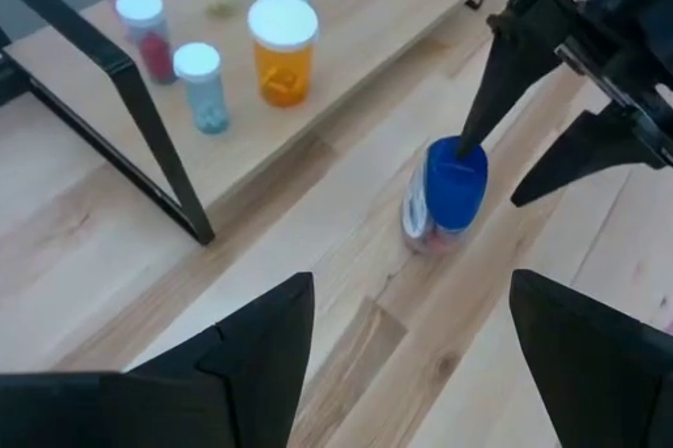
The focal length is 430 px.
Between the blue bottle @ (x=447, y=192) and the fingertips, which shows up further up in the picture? The blue bottle @ (x=447, y=192) is further up in the picture.
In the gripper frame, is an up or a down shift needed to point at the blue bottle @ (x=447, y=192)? Move down.
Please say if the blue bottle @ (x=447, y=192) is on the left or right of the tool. Hmm, right.
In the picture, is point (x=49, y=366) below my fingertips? Yes.
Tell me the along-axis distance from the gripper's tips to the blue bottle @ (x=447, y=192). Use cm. About 16.6 cm.
